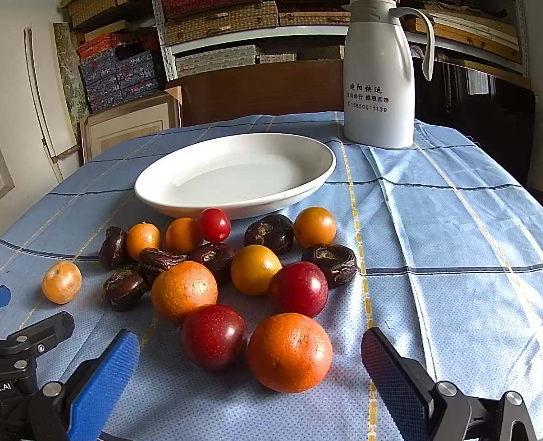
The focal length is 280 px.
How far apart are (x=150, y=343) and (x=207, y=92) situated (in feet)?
4.226

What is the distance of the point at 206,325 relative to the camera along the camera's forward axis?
5.51 inches

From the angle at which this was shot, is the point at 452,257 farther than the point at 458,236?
No

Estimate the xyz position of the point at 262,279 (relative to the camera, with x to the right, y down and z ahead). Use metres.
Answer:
(-0.006, 0.041, 0.189)

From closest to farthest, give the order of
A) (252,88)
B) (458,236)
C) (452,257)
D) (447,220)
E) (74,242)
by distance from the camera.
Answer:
(452,257)
(458,236)
(447,220)
(74,242)
(252,88)

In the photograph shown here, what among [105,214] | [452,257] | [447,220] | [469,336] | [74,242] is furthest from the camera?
[105,214]

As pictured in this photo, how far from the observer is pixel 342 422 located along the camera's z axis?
115 mm

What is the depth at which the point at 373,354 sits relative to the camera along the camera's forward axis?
3.86 inches

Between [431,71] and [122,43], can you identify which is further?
[122,43]

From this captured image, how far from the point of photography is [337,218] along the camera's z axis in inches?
11.17

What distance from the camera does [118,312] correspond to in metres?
0.194

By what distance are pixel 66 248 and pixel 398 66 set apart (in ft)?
1.898

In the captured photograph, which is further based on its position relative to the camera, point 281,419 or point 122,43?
point 122,43

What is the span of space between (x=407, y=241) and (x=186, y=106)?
50.70 inches

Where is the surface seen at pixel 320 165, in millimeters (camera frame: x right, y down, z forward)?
(64, -73, 355)

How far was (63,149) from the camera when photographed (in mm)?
1221

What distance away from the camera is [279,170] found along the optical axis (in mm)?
385

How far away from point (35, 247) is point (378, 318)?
44.1cm

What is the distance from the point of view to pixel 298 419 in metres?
0.120

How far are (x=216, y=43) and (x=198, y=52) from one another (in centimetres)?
14.0

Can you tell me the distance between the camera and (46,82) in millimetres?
988

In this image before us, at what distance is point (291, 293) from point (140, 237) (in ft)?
0.496

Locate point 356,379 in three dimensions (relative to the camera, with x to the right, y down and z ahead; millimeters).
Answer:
(51, 90, 137)
